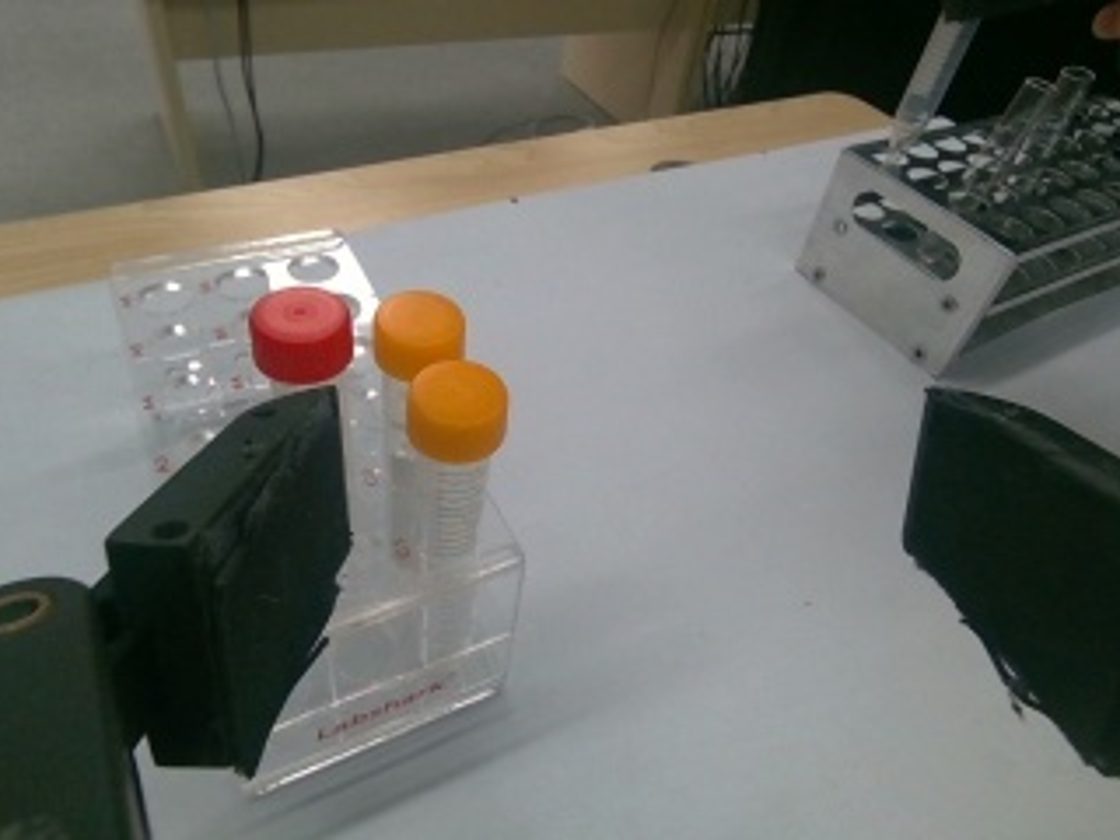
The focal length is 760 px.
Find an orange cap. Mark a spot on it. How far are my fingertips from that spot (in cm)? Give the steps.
Where the fingertips would meet: at (616, 433), depth ≈ 11.2 cm
Orange cap: at (460, 393), depth ≈ 15.5 cm
Ahead = object depth − fingertip depth = 15.5 − 11.2 = 4.3 cm
Right of the fingertips ≈ -2.8 cm
Down from the fingertips ≈ -0.7 cm
Total distance = √(ahead² + right² + down²) = √(4.3² + (-2.8)² + (-0.7)²) = 5.2 cm
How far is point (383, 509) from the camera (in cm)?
19.4
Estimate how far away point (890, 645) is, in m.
0.26
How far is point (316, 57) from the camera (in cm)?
224.6
